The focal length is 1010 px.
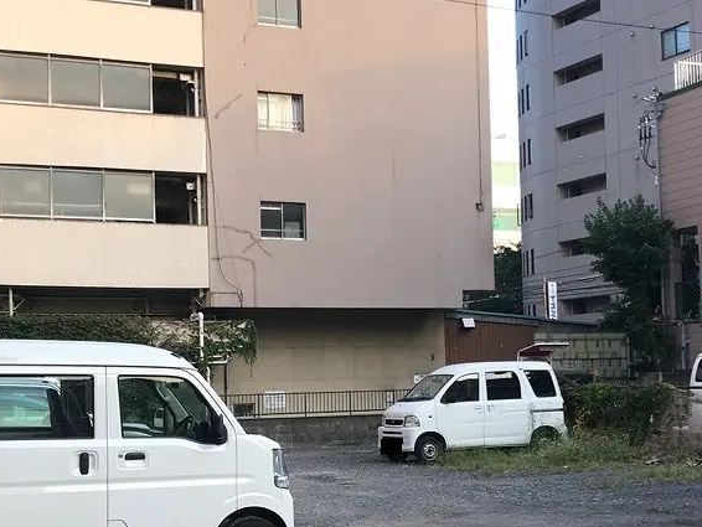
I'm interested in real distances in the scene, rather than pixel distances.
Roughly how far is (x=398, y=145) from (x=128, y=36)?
7956mm

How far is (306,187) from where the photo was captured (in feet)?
91.5

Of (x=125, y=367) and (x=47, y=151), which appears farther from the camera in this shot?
(x=47, y=151)

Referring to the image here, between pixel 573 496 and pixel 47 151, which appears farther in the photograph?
pixel 47 151

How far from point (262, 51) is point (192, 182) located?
402 cm

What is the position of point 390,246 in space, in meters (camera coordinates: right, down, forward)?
(1.09, -0.47, 28.48)

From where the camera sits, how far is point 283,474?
26.2 feet

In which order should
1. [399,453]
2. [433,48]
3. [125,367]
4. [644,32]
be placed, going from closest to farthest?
1. [125,367]
2. [399,453]
3. [433,48]
4. [644,32]

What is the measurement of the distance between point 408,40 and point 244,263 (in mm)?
8121

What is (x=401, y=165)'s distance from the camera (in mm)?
28982

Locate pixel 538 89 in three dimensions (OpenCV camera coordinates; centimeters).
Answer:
(947, -871, 5215)

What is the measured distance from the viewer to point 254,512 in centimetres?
790

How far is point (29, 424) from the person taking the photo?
23.6 feet

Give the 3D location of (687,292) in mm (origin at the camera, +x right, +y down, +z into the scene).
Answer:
(10571, 915, 32070)

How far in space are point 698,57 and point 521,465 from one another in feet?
85.4

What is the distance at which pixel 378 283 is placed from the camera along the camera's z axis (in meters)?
28.3

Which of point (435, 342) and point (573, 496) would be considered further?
point (435, 342)

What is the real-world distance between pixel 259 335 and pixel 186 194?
4426mm

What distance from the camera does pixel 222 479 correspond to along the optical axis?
25.4ft

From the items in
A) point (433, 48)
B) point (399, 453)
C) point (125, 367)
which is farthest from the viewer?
point (433, 48)

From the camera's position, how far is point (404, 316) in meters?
30.2

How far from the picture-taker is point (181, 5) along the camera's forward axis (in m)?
28.3

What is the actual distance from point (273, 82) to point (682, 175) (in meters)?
13.0
